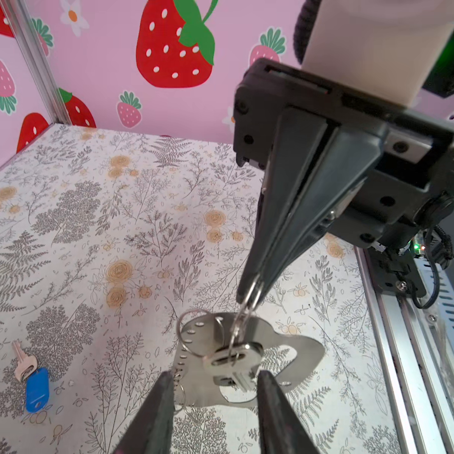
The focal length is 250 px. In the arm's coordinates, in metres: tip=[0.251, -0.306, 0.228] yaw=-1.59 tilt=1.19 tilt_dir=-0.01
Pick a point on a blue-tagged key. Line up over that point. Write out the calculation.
Blue-tagged key: at (34, 387)
Where the gripper would land: (219, 446)
Gap right in the image: about -0.203 m
Gap up in the image: about 0.050 m
Image right, in the arm's axes = (cos(yaw), sin(yaw)) = (cos(-1.59), sin(-1.59)) = (-0.019, -1.000)
Image up, in the arm's axes = (-sin(yaw), cos(yaw)) = (1.000, -0.019)
Move = gap right * image right + gap up * image up = -0.203 * (-0.019, -1.000) + 0.050 * (1.000, -0.019) = (0.054, 0.202) m
Goal = tip + move = (0.251, -0.306) + (0.054, 0.202) = (0.305, -0.104) m
Length of the move = sqrt(0.054^2 + 0.202^2) = 0.209 m
Lined up already (within 0.02 m)? 0.209 >= 0.02, so no
